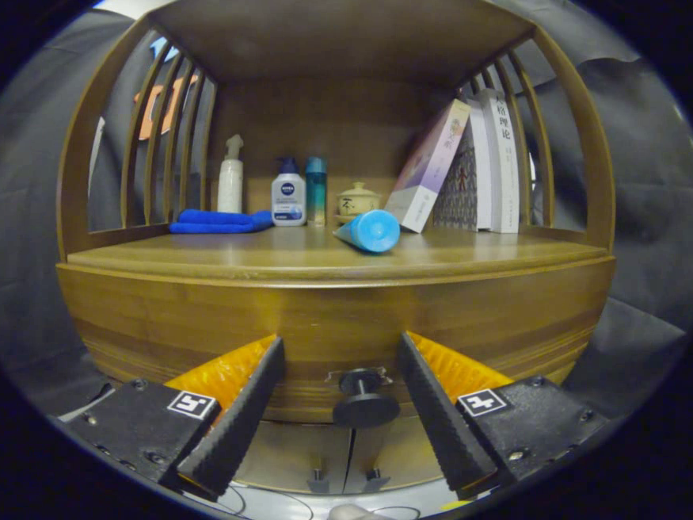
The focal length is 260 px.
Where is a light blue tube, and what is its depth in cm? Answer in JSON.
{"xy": [371, 232], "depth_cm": 17.7}
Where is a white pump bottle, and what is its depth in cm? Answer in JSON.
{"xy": [289, 196], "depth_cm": 44.0}
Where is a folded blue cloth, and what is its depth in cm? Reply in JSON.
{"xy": [218, 222], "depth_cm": 33.5}
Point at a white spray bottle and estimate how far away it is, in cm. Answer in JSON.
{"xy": [230, 177], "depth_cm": 42.5}
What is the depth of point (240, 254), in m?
0.184
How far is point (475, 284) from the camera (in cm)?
13.5
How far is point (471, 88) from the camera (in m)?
0.384
